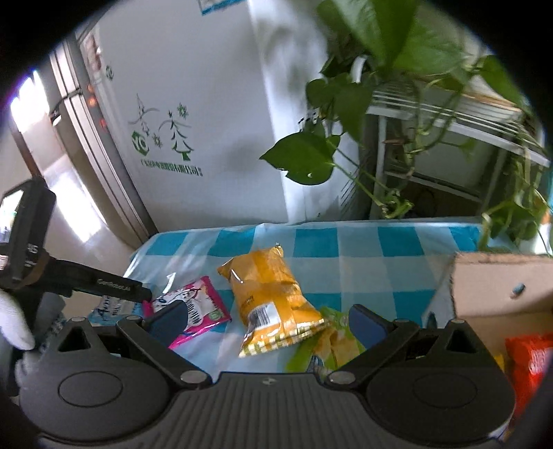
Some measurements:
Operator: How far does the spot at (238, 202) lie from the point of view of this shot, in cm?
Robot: 38.7cm
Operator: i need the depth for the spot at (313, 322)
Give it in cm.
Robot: 20.0cm
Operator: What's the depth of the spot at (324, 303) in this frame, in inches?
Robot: 9.7in
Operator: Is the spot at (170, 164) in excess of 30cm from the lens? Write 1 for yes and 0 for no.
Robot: 1
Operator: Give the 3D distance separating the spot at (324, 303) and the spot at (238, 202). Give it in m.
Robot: 0.209m
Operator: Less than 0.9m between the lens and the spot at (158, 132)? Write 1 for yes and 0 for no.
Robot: 1
